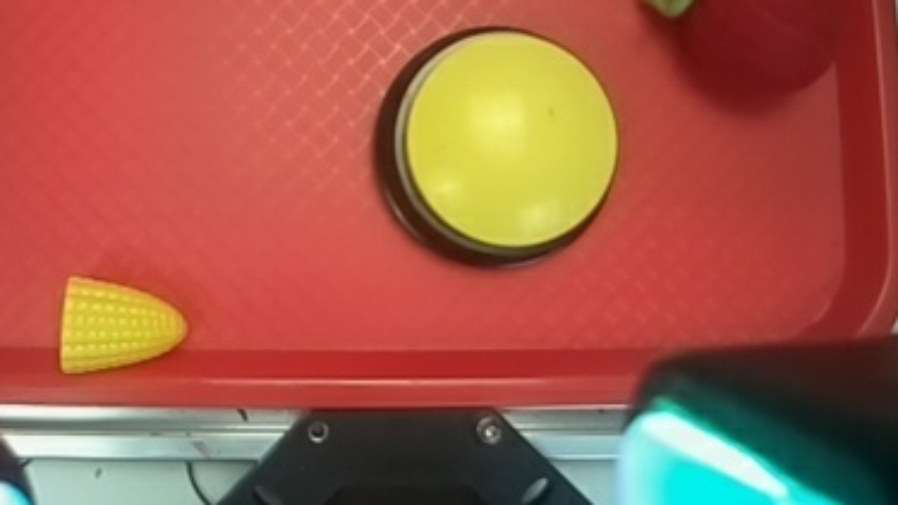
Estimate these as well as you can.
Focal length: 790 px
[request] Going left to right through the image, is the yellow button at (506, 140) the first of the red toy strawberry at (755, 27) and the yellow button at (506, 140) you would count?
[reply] yes
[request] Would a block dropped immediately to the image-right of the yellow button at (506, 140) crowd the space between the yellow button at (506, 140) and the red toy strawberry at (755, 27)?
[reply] yes
